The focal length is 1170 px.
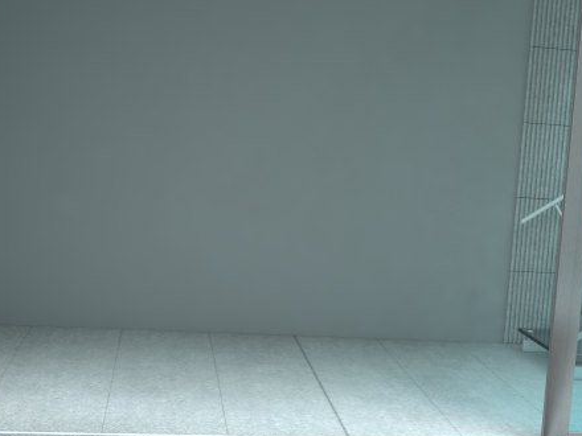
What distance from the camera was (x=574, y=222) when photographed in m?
4.27

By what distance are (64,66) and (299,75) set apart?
1.17 metres

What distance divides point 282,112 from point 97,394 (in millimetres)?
1985

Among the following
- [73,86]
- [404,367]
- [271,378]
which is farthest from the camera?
[73,86]

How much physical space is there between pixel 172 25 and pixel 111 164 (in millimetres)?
762

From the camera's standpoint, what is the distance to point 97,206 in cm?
607

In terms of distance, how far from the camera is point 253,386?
5.03 meters

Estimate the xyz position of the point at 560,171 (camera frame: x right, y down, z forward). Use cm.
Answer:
(146, -26, 629)

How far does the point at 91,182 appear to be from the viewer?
19.9 ft

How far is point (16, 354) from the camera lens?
5.40 m

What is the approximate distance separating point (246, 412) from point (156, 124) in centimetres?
199

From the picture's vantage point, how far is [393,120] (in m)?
6.18

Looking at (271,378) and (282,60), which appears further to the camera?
(282,60)

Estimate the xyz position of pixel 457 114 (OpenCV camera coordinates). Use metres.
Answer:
(0.88, -0.55, 6.21)

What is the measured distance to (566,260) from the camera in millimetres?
4286

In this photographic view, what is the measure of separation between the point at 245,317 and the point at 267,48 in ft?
4.60

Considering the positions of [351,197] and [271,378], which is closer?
[271,378]

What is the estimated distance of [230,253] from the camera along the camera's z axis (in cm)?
616

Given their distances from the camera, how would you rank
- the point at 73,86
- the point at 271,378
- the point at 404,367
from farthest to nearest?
1. the point at 73,86
2. the point at 404,367
3. the point at 271,378

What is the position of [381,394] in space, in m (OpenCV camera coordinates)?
(0.39, 0.76, 5.01)

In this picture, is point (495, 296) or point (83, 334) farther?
point (495, 296)

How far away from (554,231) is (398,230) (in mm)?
870

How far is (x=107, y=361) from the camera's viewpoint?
5364mm
